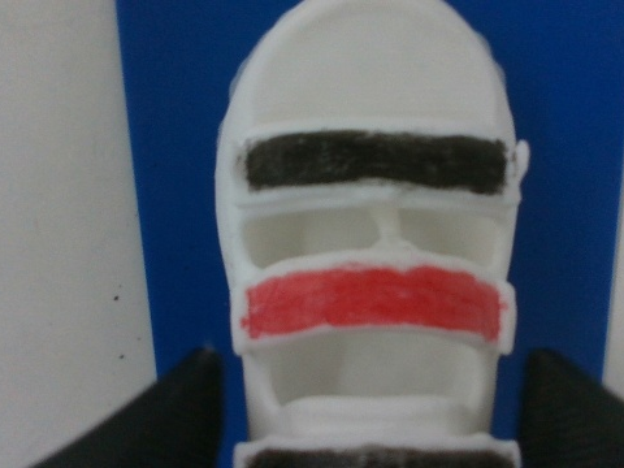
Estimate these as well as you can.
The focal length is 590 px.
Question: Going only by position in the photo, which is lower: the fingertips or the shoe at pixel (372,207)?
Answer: the fingertips

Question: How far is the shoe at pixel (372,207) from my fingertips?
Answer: ~4.5 centimeters

